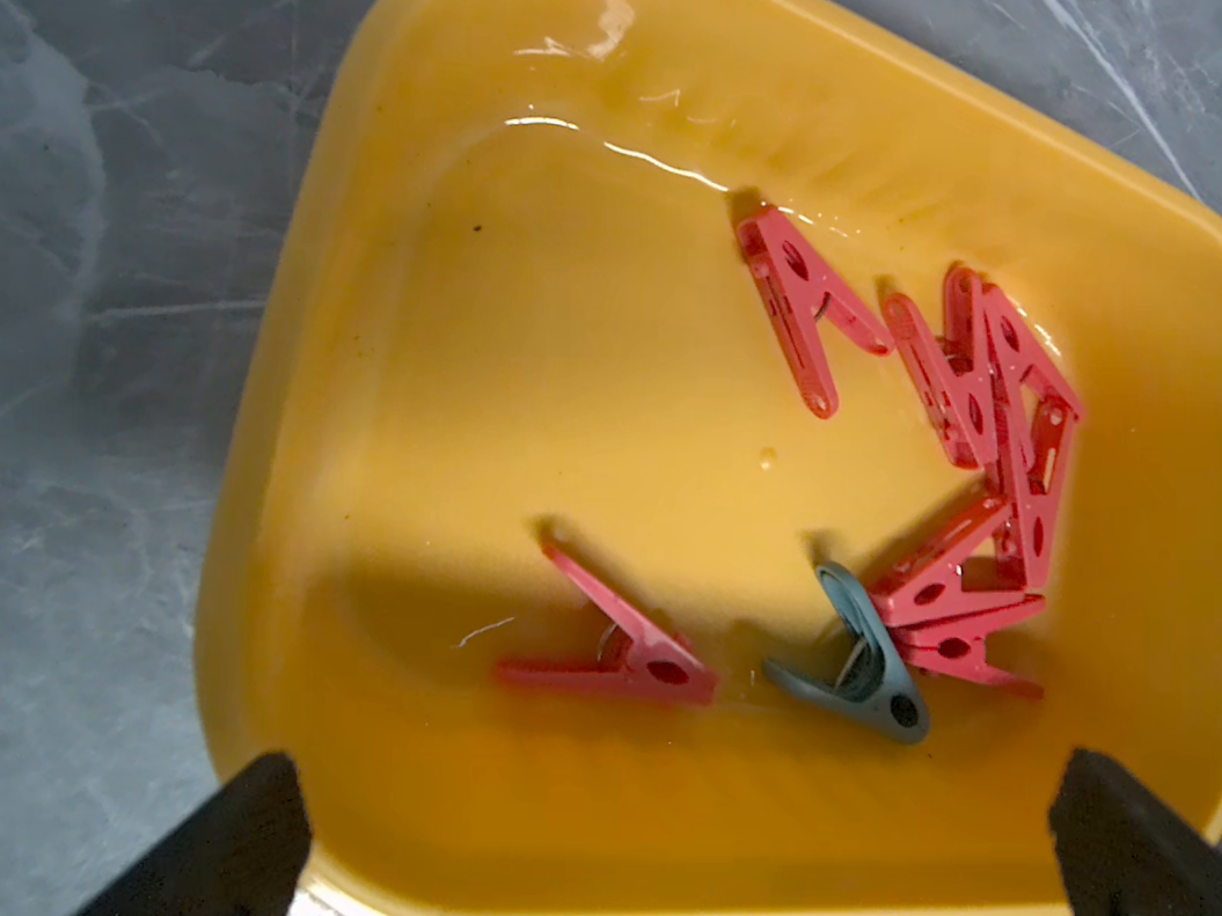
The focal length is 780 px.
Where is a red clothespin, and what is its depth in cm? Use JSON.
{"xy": [805, 293], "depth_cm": 21.1}
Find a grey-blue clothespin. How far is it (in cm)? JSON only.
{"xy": [875, 693], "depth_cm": 21.3}
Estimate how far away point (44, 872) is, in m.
0.151
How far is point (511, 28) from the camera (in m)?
0.154
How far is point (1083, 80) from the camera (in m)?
0.281
